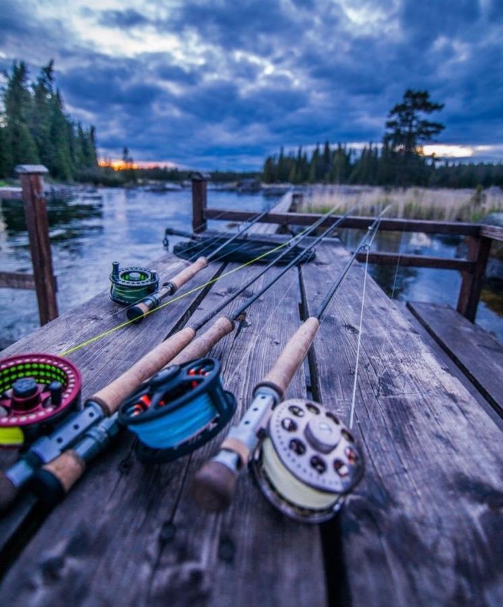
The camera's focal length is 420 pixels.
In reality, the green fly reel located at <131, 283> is 8.9cm wide.
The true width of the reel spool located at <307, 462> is 10.6cm.
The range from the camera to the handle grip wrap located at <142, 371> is 45.7cm.
